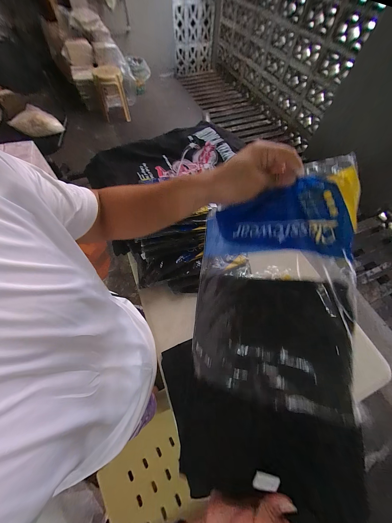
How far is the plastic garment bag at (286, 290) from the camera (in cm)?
25.6
